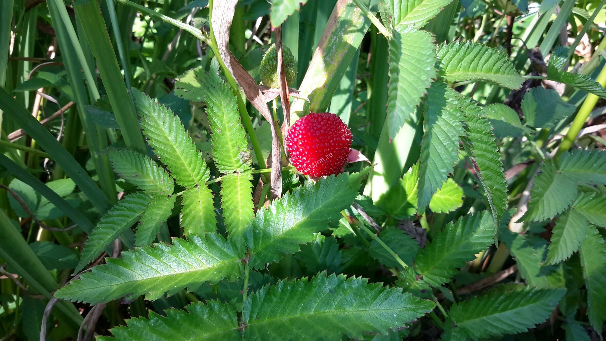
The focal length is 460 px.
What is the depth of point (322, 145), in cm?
17.4
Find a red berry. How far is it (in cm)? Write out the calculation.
Location: (319, 144)
Edges: (291, 163), (346, 125)
Span in pixels = sqrt((346 - 291)^2 + (163 - 125)^2) = 67 px
Real span: about 2.6 cm
Distance from the camera = focal length * real span / span in pixels = 460 * 2.6 / 67 = 17.9 cm
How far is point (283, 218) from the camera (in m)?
0.17
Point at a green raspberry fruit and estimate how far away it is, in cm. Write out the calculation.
Location: (273, 67)
Edges: (267, 86), (288, 48)
Span in pixels = sqrt((288 - 267)^2 + (86 - 48)^2) = 43 px
Real span: about 1.7 cm
Distance from the camera = focal length * real span / span in pixels = 460 * 1.7 / 43 = 18.2 cm
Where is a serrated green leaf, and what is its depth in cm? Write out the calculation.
Location: (328, 309)
Edges: (242, 313), (433, 304)
Span in pixels = sqrt((433 - 242)^2 + (313 - 304)^2) = 191 px
Real span: about 6.3 cm
Distance from the camera = focal length * real span / span in pixels = 460 * 6.3 / 191 = 15.2 cm
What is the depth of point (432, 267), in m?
0.20
